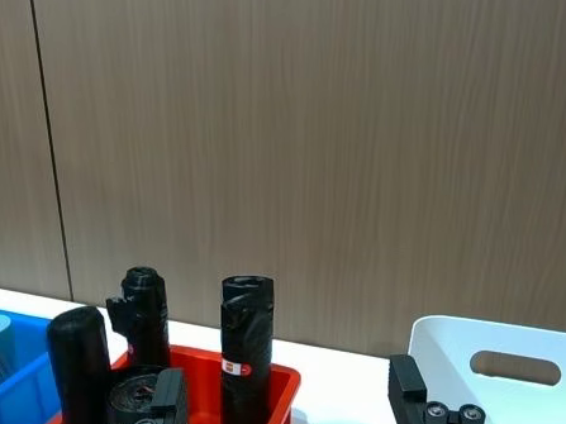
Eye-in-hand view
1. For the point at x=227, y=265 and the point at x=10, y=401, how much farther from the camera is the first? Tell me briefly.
The range offset of the point at x=227, y=265 beyond the point at x=10, y=401 is 0.20 m.
